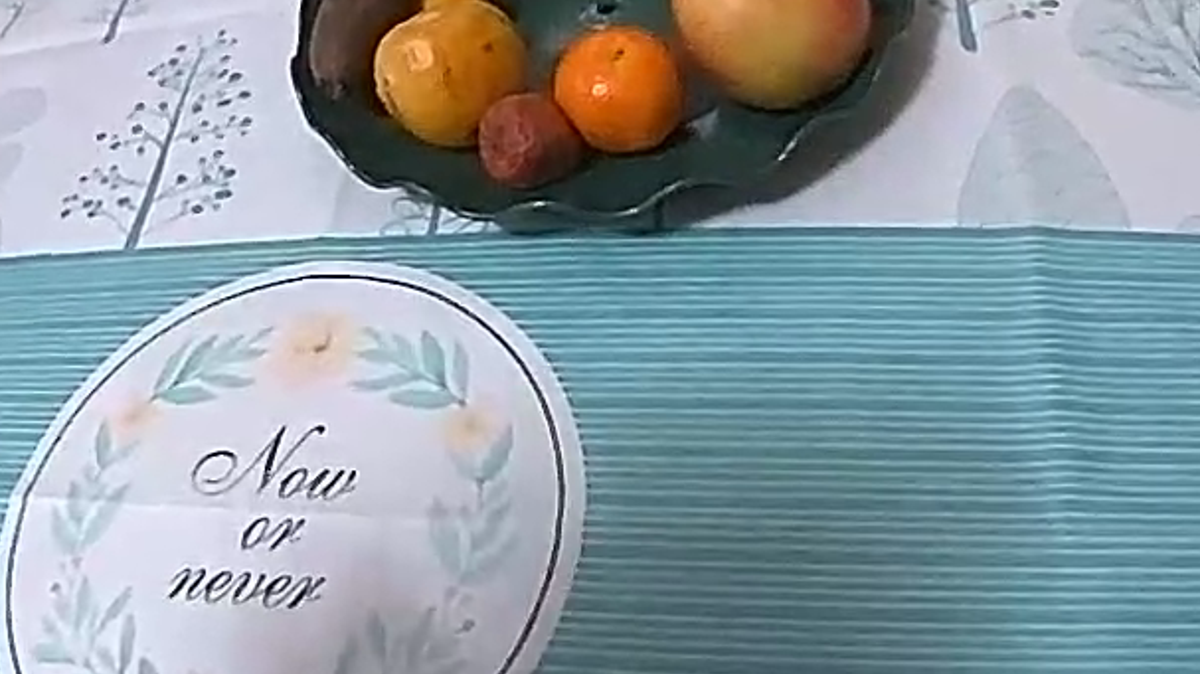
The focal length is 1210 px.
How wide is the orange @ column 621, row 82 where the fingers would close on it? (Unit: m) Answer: 0.045 metres
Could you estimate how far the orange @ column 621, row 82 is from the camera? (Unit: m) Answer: 0.397 metres
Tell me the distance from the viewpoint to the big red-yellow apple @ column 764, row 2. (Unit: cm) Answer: 37.4 centimetres
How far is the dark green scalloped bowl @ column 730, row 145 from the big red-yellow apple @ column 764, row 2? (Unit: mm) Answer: 54 millimetres
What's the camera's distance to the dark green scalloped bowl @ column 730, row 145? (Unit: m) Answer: 0.408 metres
